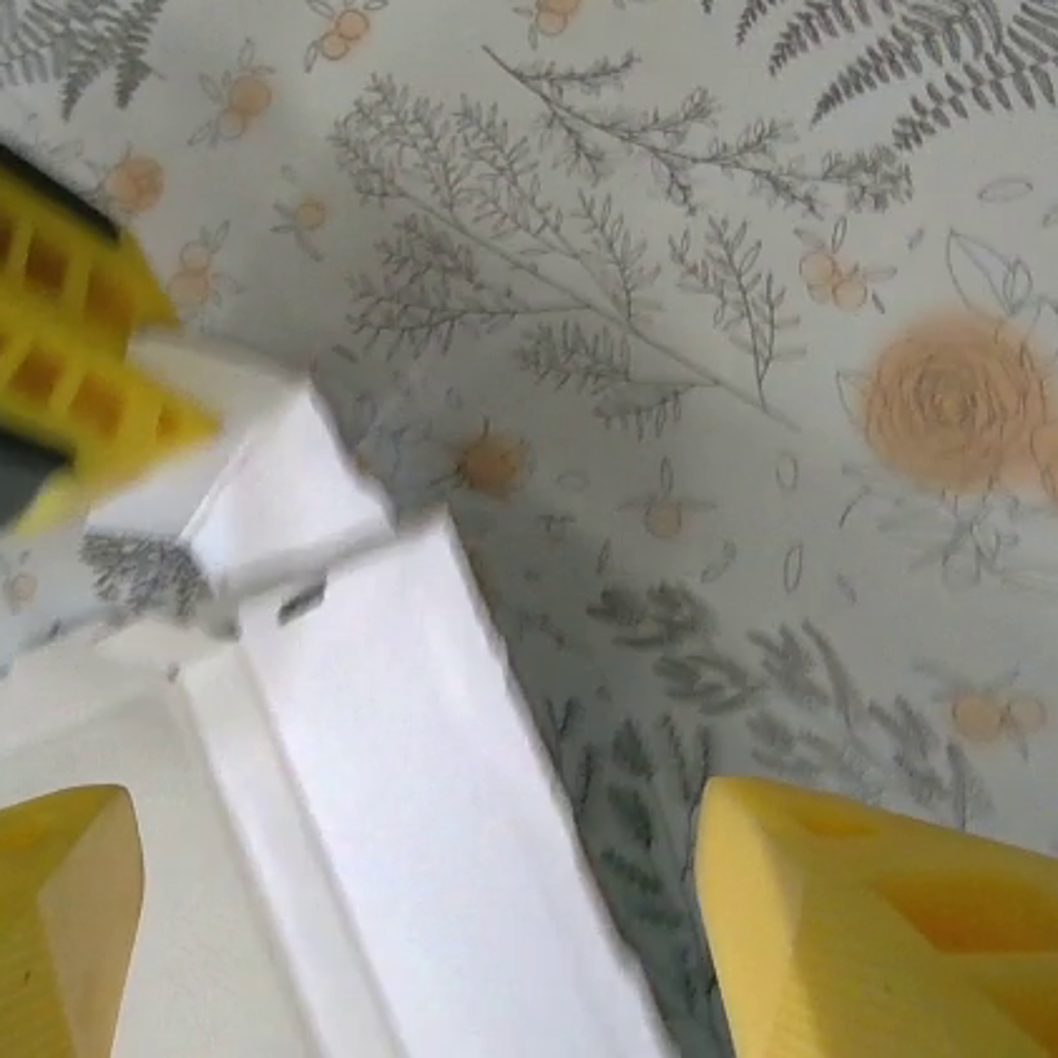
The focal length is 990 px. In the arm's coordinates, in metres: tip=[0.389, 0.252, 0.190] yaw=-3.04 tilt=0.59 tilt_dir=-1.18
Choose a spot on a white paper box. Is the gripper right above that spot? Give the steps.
White paper box: pixel (368, 883)
Where the gripper would land: (510, 697)
Error right in the picture ~ -0.043 m
Error up in the picture ~ -0.053 m
Picture right, in the arm's axes = (cos(yaw), sin(yaw)) = (cos(-3.04), sin(-3.04)) = (-0.995, -0.101)
Picture up, in the arm's axes = (-sin(yaw), cos(yaw)) = (0.101, -0.995)
Move = error right * picture right + error up * picture up = -0.043 * (-0.995, -0.101) + (-0.053) * (0.101, -0.995) = (0.037, 0.057) m
Goal = tip + move = (0.389, 0.252) + (0.037, 0.057) = (0.426, 0.309) m
Distance to move = sqrt(0.037**2 + 0.057**2) = 0.068 m
Lined up (within 0.02 m)? 0.068 >= 0.02, so no
